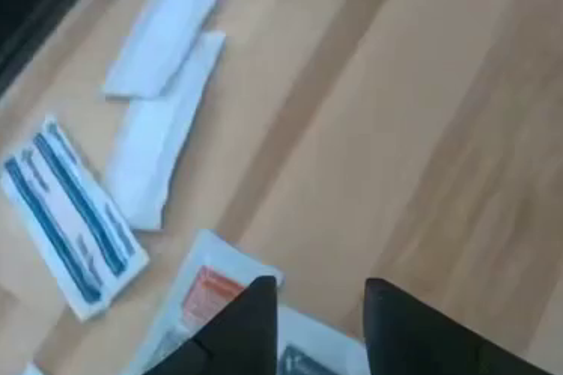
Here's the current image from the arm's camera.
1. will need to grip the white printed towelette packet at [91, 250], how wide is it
3 cm
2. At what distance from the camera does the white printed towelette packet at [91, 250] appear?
18 cm
